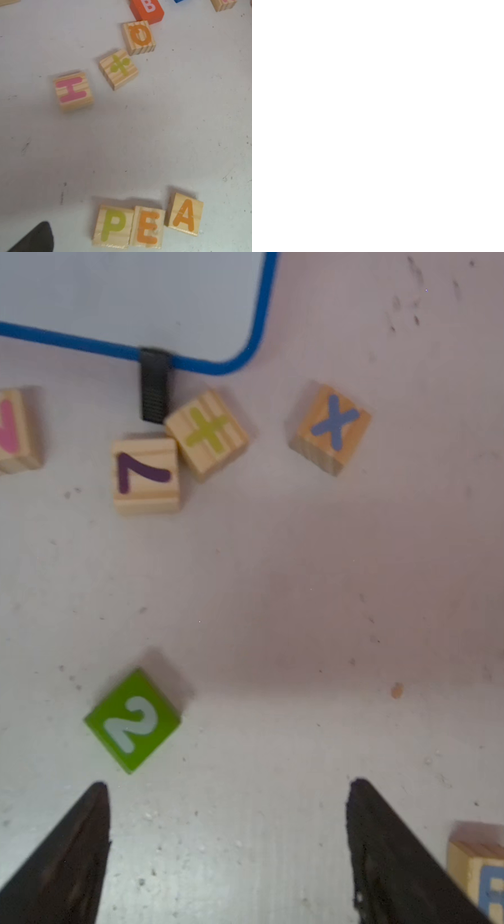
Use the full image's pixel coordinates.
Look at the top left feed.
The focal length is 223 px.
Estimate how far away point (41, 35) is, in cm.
22.7
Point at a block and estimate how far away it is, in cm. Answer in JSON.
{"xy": [184, 214], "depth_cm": 20.7}
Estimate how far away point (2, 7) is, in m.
0.223
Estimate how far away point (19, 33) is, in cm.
22.1
